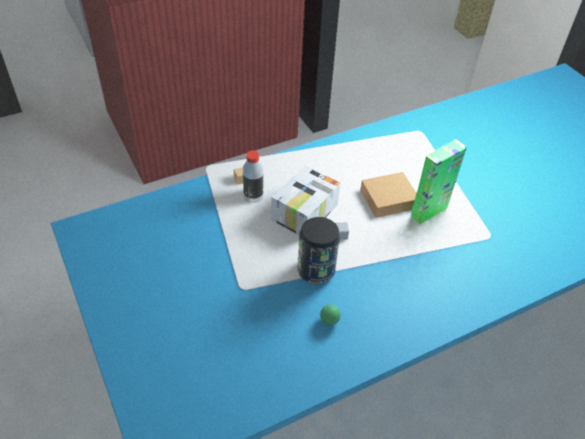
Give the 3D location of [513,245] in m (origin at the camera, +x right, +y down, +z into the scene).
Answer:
(0.514, 0.061, 1.441)

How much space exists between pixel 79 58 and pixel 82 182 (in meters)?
0.93

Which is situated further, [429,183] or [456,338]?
[429,183]

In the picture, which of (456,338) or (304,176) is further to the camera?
(304,176)

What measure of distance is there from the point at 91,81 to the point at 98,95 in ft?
0.40

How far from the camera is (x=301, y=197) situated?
1412mm

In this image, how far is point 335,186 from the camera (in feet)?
4.73

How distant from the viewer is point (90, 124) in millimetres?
2805

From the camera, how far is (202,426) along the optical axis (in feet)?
3.67

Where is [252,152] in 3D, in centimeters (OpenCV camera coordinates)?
(-9.2, -15.5, 142.8)

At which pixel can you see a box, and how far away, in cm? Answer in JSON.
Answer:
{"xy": [304, 198], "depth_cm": 140.8}

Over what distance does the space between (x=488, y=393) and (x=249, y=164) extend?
3.691 feet

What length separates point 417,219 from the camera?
4.829ft

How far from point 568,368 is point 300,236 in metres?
1.25

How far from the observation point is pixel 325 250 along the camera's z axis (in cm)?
125.8

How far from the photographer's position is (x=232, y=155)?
2669 mm

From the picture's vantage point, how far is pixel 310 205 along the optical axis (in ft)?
4.58

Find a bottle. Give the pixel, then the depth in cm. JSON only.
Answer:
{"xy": [253, 178], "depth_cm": 144.3}

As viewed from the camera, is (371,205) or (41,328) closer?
(371,205)
